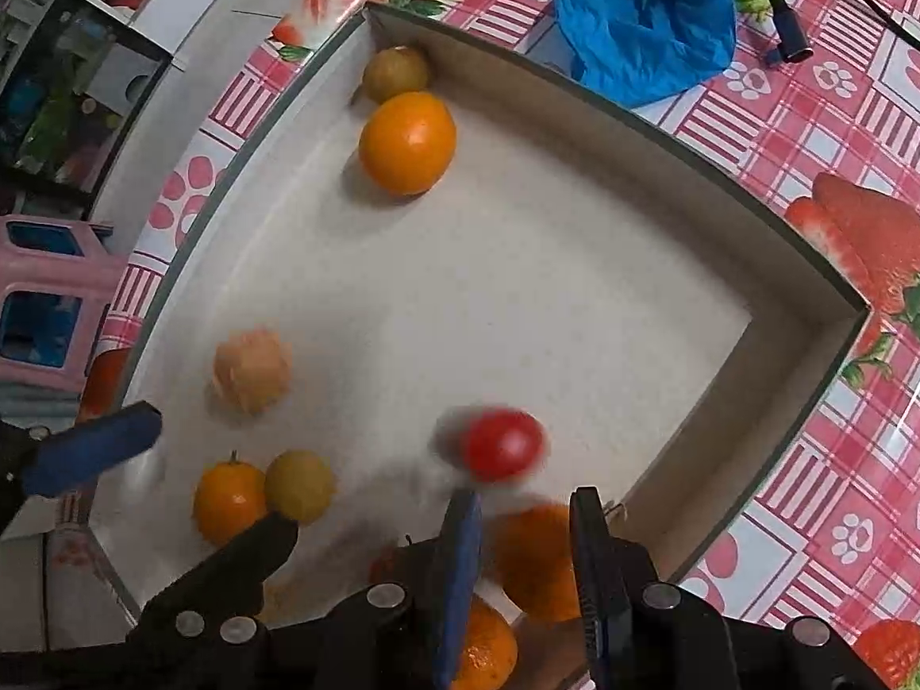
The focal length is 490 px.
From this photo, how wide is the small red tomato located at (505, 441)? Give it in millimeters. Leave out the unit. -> 25
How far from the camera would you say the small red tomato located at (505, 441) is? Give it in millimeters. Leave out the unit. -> 140
